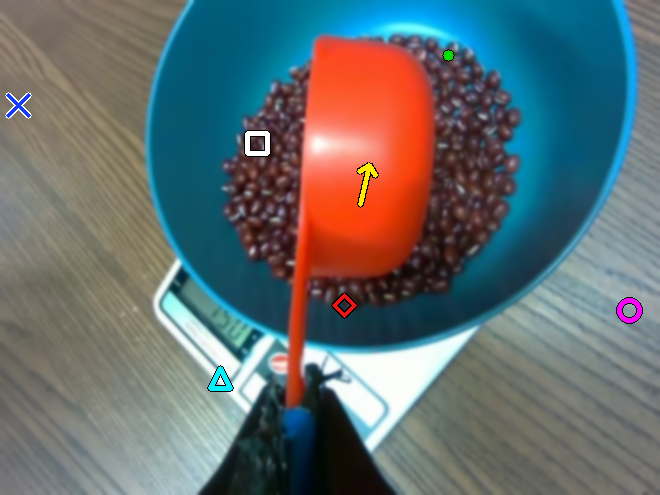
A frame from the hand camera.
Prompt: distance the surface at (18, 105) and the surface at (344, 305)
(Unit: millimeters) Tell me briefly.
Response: Just about 330 mm.

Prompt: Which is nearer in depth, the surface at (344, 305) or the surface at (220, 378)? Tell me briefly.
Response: Going with the surface at (344, 305).

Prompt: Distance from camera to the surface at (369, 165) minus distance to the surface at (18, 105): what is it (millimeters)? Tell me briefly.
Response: My estimate is -240 mm.

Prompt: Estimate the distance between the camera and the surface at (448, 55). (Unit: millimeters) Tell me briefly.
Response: Looks like 201 mm.

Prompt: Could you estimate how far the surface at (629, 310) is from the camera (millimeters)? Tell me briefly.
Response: It's roughly 212 mm from the lens.

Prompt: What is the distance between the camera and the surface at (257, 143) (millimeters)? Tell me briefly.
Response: Roughly 211 mm from the viewpoint.

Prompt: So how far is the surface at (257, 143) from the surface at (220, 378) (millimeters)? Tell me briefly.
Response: About 134 mm apart.

